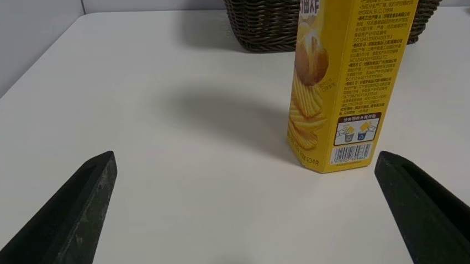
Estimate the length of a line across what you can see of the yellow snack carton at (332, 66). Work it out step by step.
Physical size: about 6.7 cm
Endpoints: (295, 63), (397, 73)
Apparent size = sqrt((397 - 295)^2 + (73 - 63)^2) = 102 px
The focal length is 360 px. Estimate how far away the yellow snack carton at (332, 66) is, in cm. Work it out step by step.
Depth = focal length * physical size / apparent size = 360 * 6.7 / 102 = 23.6 cm
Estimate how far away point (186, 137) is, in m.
0.320
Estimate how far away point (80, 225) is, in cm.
8.7
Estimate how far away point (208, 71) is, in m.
0.420
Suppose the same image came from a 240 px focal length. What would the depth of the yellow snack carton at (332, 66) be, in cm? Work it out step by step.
Depth = focal length * physical size / apparent size = 240 * 6.7 / 102 = 15.8 cm
